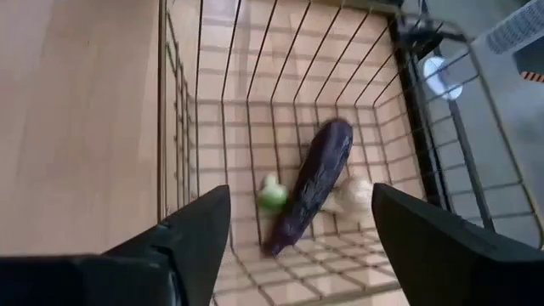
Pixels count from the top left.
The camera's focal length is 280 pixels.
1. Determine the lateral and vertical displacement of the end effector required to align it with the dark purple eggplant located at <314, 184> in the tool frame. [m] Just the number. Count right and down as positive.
(0.031, 0.066)
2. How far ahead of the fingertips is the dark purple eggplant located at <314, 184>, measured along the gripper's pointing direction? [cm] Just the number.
14.4
